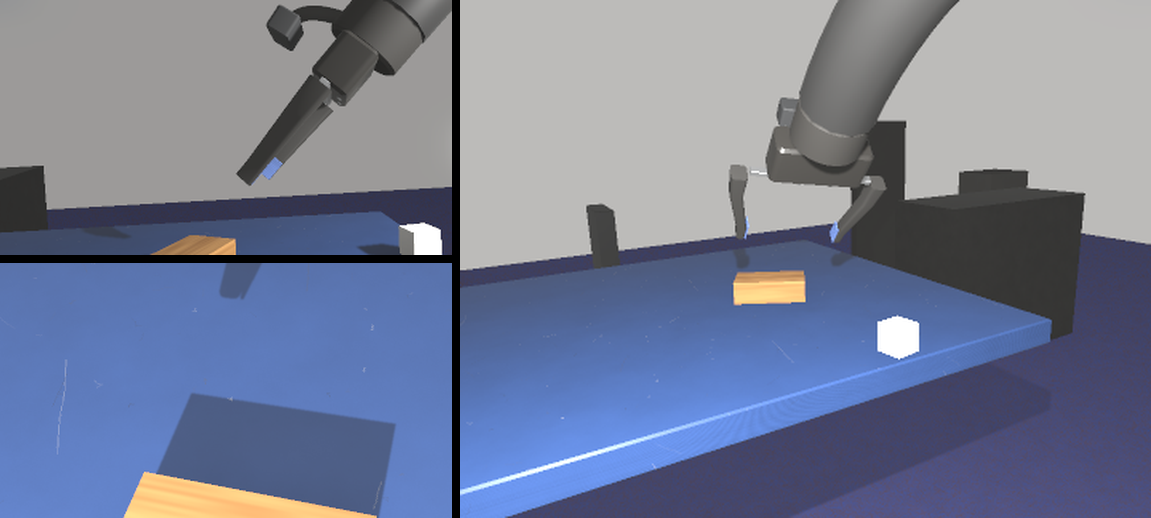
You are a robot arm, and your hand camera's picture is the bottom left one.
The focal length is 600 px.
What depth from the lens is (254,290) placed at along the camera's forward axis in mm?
347

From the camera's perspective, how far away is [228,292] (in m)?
0.349

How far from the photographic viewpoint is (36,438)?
29.7 cm

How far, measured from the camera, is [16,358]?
33.7 centimetres

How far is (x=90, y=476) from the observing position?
10.89 inches

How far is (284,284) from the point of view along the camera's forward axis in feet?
1.137

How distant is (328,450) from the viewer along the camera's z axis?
268mm
